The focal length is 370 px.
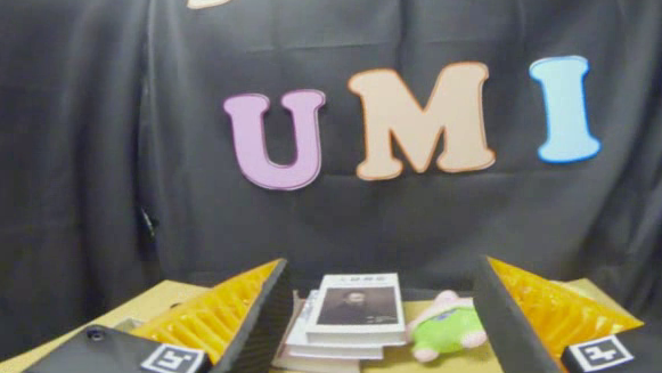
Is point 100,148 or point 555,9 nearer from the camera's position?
point 555,9

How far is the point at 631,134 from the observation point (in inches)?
29.48

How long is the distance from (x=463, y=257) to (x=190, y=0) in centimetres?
122.0

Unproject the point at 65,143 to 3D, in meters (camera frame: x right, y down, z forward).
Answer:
(-0.727, -0.087, 0.823)

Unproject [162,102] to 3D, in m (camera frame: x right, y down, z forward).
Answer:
(-0.531, -0.272, 1.052)

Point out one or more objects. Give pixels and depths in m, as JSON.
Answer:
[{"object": "small green plush toy", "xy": [447, 329], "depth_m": 0.594}]

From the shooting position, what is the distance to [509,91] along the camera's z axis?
0.85 m

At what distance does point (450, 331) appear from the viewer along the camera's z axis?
0.59 metres

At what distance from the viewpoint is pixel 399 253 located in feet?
3.29

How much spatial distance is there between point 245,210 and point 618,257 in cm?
108.6

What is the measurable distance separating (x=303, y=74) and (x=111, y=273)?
911 mm

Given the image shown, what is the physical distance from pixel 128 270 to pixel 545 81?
54.11 inches

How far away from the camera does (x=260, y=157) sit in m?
1.05

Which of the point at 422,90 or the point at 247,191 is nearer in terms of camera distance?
the point at 422,90

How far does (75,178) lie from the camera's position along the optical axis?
2.871 feet

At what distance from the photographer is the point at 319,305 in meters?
0.67

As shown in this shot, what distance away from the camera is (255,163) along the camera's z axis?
1.05 metres

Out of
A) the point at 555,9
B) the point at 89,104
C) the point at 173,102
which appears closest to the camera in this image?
the point at 555,9
